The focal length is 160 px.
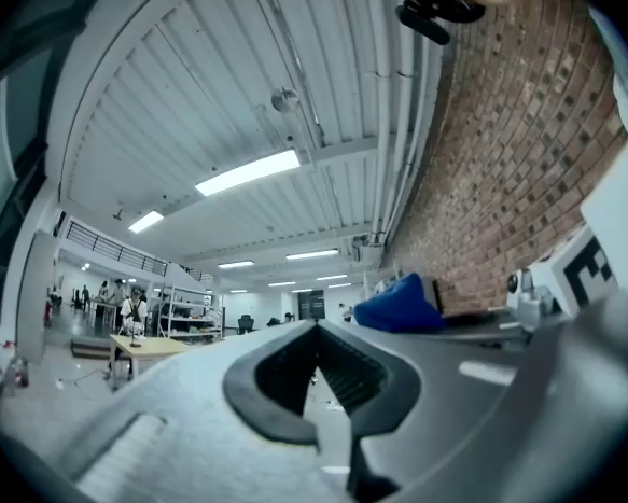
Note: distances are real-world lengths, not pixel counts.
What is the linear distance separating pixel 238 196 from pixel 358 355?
96.50 inches

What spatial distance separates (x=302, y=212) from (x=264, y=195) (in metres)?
0.72

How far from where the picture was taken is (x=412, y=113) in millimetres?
1063

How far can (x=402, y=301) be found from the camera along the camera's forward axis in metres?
0.12

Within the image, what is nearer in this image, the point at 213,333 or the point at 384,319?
the point at 384,319

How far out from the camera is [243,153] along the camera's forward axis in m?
1.45

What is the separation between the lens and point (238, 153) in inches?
56.45

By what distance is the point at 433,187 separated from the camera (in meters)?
1.21

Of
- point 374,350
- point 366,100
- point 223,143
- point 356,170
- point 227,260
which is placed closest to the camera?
point 374,350

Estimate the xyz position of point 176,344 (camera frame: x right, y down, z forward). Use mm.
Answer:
(-1892, 1330, 1673)

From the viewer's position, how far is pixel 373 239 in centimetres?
293.1

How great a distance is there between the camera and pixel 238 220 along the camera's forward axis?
266.7 cm

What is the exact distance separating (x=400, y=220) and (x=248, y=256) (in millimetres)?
3576

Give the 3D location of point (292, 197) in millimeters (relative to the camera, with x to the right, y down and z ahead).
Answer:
(-311, -782, 2246)

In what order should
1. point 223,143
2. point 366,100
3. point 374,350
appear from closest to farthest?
point 374,350 < point 366,100 < point 223,143

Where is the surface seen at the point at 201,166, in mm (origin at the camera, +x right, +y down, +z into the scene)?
(-1298, -973, 1488)

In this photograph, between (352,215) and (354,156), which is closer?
(354,156)

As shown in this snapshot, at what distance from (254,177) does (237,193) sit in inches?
32.72

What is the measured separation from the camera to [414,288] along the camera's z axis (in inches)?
4.76

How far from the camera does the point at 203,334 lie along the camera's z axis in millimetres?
3971

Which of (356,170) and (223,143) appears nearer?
(223,143)

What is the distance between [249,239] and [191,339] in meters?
3.66

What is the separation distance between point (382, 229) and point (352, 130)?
1647mm
